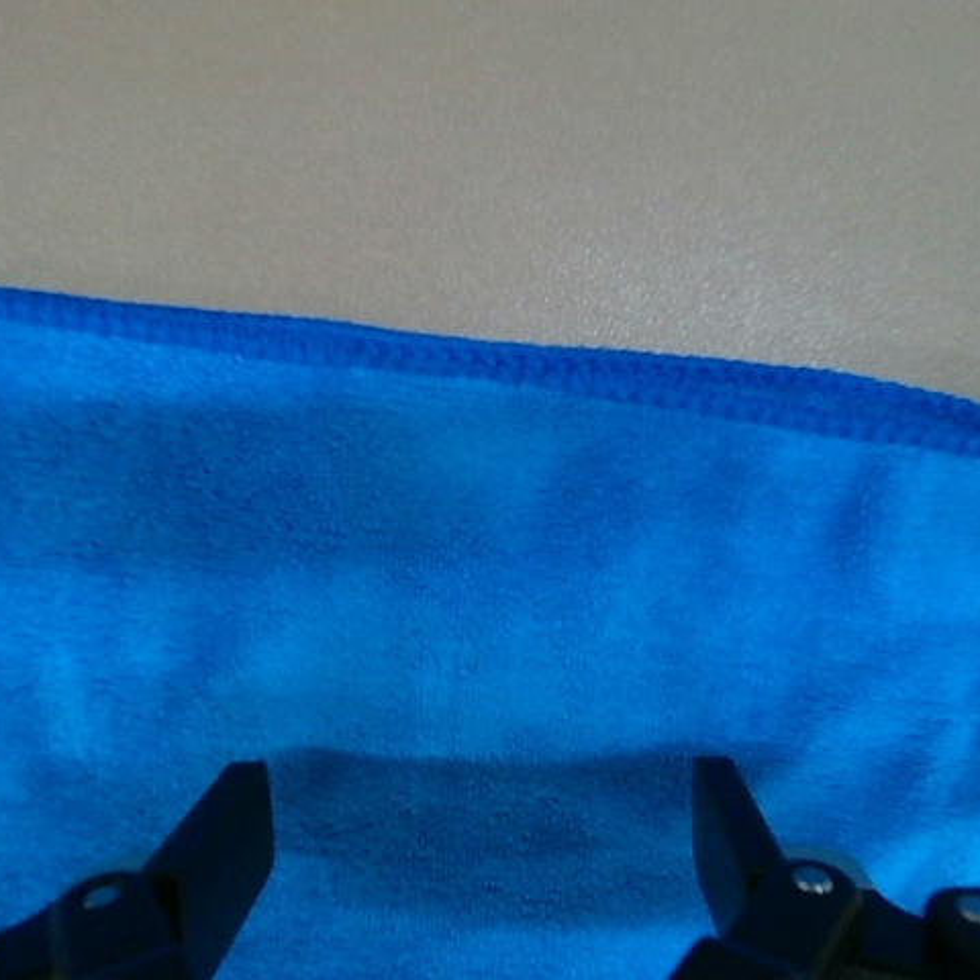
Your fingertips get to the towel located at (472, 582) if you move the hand 0 cm left, 4 cm up and 1 cm back.
